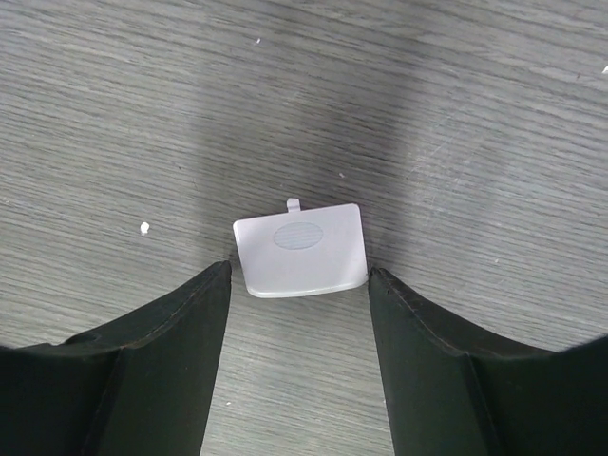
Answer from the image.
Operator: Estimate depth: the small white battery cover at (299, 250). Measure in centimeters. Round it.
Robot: approx. 14 cm
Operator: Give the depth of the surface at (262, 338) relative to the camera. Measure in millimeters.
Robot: approx. 166 mm
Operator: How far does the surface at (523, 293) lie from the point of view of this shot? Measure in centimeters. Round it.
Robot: approx. 15 cm
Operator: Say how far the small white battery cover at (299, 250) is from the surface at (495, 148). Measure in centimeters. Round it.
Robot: approx. 8 cm
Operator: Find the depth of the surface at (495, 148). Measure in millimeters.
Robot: approx. 129 mm
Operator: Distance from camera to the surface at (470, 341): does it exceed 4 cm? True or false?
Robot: true
